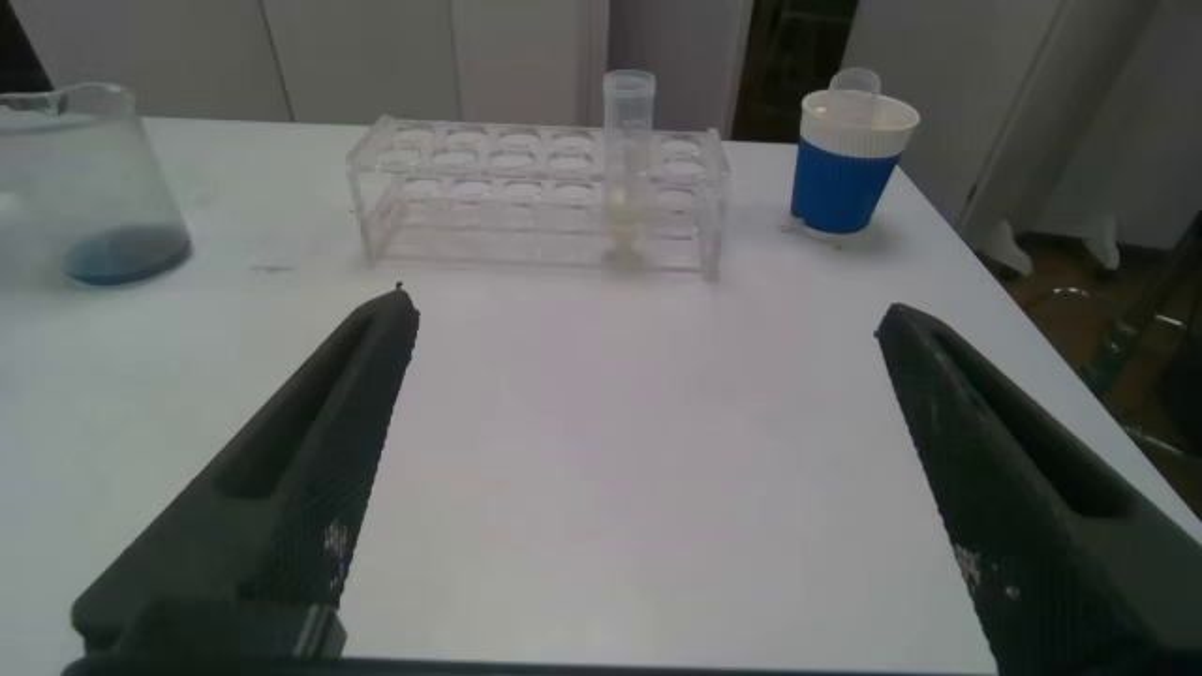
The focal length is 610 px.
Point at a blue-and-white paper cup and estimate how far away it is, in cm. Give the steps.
Pixel: (857, 122)
Opposite edges: (800, 133), (889, 177)
Apparent span = √((889 − 800)² + (177 − 133)²) = 99 px
Real span ≈ 6.9 cm
Distance = focal length × real span / apparent span = 610 × 6.9 / 99 = 42.5 cm
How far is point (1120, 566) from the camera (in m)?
0.066
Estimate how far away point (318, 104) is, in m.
1.384
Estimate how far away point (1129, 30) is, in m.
1.459
